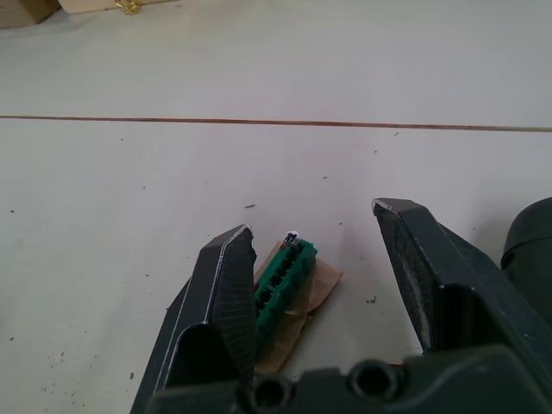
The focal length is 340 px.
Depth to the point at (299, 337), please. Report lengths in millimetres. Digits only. 102
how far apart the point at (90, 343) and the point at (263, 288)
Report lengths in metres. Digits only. 0.061
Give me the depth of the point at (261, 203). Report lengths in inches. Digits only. 5.1
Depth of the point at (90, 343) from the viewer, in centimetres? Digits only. 10.7
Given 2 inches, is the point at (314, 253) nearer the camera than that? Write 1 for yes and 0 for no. 0
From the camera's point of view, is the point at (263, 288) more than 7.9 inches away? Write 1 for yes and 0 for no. 0
